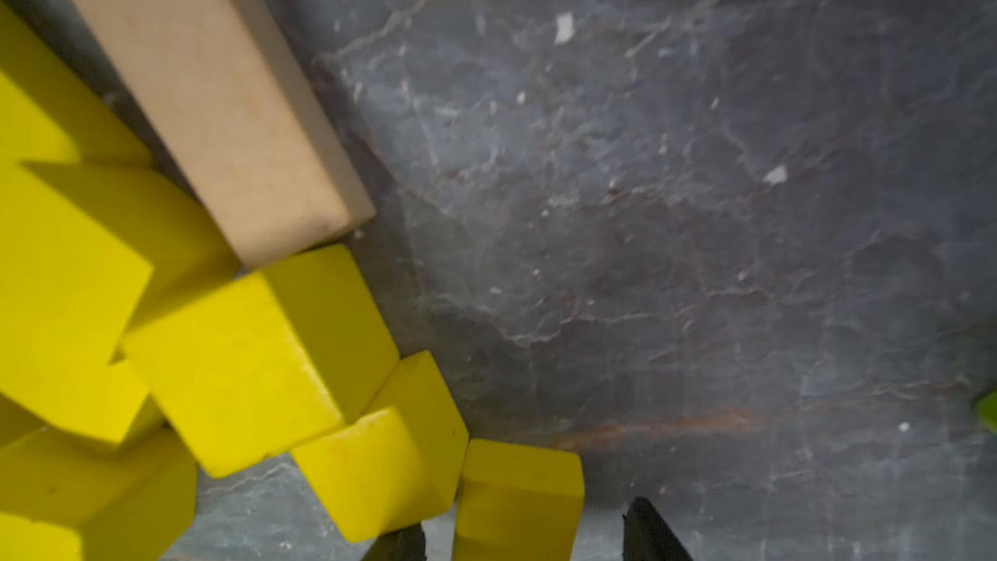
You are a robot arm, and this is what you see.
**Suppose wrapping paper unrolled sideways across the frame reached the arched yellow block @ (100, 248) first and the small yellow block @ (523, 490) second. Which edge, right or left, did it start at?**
left

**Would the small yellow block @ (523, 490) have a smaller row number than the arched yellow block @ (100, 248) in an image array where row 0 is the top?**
no

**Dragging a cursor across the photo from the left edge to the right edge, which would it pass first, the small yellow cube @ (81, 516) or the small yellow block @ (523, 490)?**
the small yellow cube

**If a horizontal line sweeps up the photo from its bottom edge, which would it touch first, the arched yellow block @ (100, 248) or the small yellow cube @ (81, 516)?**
the small yellow cube

